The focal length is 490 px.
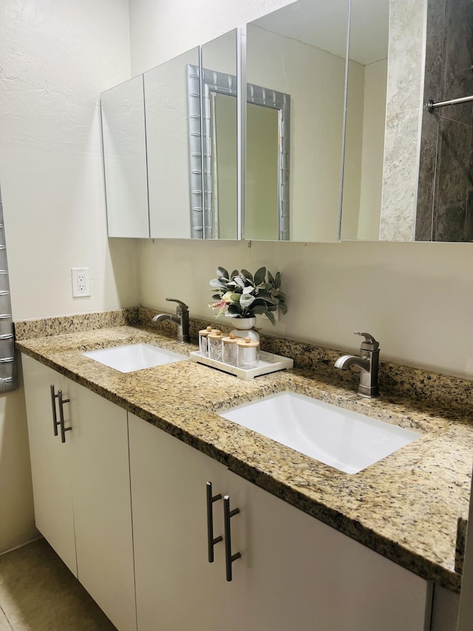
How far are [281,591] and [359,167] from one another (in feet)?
3.01

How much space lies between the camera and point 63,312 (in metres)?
2.12

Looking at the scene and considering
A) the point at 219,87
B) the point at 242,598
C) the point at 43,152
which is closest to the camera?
the point at 242,598

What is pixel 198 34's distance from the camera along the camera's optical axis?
1.83 metres

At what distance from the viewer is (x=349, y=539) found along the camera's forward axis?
2.52 ft

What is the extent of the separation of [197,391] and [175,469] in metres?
0.25

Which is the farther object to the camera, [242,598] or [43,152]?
[43,152]

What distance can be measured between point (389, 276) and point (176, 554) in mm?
900

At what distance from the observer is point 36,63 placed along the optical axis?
6.29 ft

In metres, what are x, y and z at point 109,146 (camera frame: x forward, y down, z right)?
(2.08, -0.72, -0.54)

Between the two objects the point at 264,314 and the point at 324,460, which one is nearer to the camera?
the point at 324,460

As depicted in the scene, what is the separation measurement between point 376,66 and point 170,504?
1126mm

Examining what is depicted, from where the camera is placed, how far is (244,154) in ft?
4.68

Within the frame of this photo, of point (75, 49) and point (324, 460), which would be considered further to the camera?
point (75, 49)

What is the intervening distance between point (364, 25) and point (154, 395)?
1036 millimetres

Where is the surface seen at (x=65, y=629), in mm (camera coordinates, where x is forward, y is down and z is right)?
(1702, 1092, -595)

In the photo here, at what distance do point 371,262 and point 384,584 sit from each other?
86 centimetres

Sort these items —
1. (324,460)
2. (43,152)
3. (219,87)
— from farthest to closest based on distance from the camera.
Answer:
(43,152), (219,87), (324,460)

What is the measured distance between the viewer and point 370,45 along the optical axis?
1.10 metres

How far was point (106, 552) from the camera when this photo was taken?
1535 mm

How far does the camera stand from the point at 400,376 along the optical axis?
1.31 m

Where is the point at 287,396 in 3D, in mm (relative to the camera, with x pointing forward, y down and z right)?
(1416, 235, 149)

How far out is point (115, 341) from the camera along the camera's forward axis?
200 centimetres
